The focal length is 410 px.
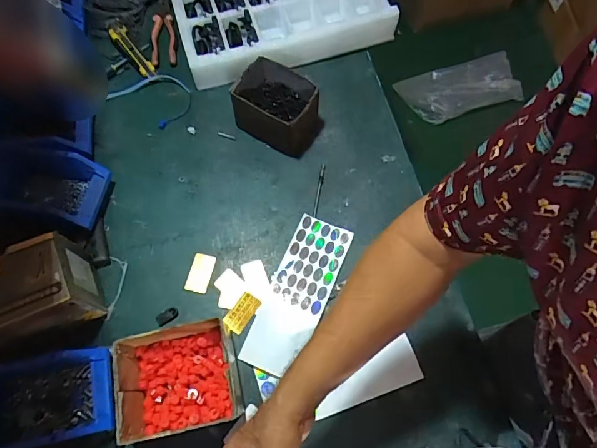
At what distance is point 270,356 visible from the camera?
631 millimetres

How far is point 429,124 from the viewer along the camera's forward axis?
64.83 inches

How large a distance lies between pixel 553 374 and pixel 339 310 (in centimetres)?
22.6

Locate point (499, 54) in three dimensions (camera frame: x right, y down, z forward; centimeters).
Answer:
(88.4, -74.6, 179.6)

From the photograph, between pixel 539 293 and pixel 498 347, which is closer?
pixel 539 293

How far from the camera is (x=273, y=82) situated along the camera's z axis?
755 millimetres

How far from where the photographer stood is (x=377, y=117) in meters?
0.803

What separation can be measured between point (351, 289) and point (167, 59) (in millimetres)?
646

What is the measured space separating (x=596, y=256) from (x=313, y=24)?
741 mm

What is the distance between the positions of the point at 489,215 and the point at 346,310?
0.557 ft

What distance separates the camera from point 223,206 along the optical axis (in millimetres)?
737

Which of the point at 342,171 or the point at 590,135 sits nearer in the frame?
the point at 590,135

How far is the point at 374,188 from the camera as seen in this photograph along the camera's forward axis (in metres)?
0.744

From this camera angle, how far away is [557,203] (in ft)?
0.786

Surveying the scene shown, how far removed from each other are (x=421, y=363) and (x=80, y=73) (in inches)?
30.85

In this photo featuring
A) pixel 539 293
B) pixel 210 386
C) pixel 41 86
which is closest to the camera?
pixel 539 293

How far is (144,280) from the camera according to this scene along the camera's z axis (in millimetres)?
681

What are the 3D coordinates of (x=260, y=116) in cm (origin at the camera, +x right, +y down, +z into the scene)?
(-6.7, -18.9, 72.2)

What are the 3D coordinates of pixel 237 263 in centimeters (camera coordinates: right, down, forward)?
(-10.4, 6.7, 69.9)

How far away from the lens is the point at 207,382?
600 millimetres

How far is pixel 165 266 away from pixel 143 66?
415 mm

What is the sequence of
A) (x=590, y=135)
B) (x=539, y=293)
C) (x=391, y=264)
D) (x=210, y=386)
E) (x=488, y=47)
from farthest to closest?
(x=488, y=47), (x=210, y=386), (x=391, y=264), (x=539, y=293), (x=590, y=135)
